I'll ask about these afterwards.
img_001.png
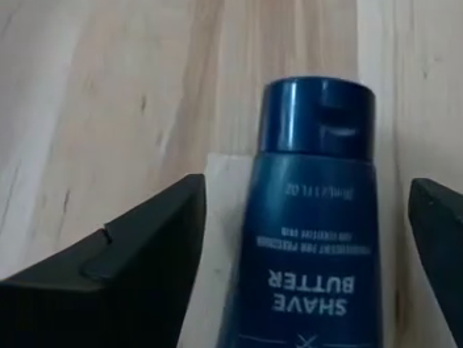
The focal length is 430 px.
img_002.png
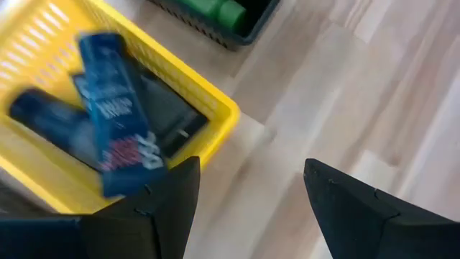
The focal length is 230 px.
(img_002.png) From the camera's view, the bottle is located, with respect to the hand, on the left.
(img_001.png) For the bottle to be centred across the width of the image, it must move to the left.
